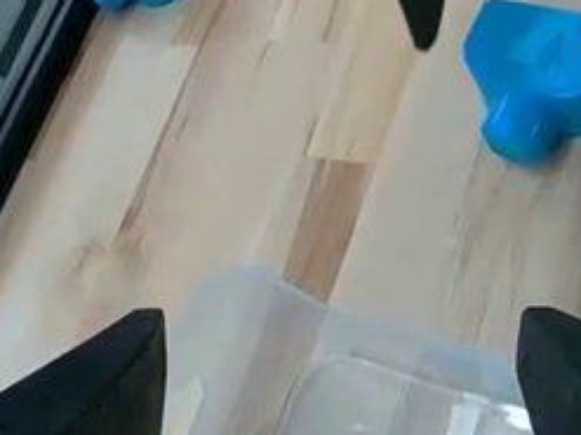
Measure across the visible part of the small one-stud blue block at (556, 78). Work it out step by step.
Real size ≈ 5.6 cm
Edges: (556, 8), (556, 151)
Size in pixels = 151 − 8 = 143 px
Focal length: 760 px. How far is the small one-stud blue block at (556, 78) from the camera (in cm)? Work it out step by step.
Distance from the camera = focal length × real size ÷ size in pixels = 760 × 5.6 ÷ 143 = 29.8 cm
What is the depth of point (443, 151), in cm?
33.1
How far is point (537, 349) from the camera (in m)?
0.10
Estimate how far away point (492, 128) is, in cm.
29.6
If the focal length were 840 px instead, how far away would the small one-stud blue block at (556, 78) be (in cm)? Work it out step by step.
Distance from the camera = focal length × real size ÷ size in pixels = 840 × 5.6 ÷ 143 = 32.9 cm
